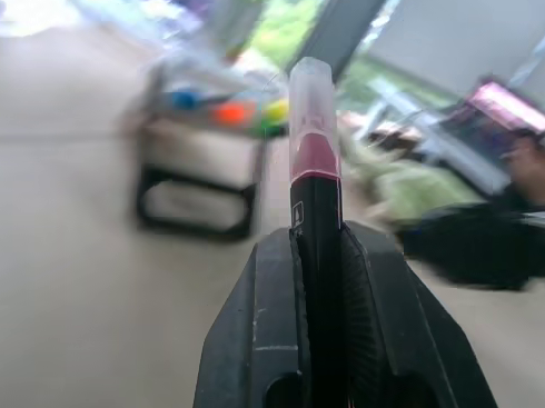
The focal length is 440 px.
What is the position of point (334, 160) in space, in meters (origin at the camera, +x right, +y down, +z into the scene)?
(0.015, -0.011, 0.109)

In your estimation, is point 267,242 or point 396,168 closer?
point 267,242

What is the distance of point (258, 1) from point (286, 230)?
0.458 m

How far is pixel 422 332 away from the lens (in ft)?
0.203

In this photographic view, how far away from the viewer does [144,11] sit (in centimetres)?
42.1

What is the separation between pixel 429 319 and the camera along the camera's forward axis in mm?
65

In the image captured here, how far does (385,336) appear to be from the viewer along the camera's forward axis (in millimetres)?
60

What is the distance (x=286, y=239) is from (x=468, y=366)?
41mm

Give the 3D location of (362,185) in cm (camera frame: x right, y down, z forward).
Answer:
(9.0, -1.9, 44.4)

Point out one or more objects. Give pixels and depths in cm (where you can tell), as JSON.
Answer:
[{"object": "holder", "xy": [201, 161]}, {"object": "pen", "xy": [315, 239], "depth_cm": 8.8}]

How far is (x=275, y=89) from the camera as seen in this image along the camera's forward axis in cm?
26.3

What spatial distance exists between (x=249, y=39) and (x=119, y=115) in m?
0.249

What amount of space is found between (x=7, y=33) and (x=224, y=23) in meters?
0.238

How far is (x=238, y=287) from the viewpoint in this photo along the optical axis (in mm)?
76

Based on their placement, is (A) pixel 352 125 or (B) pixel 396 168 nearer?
(B) pixel 396 168

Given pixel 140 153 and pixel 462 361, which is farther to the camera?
pixel 140 153

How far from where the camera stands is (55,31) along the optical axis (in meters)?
0.380

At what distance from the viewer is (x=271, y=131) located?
0.240 m
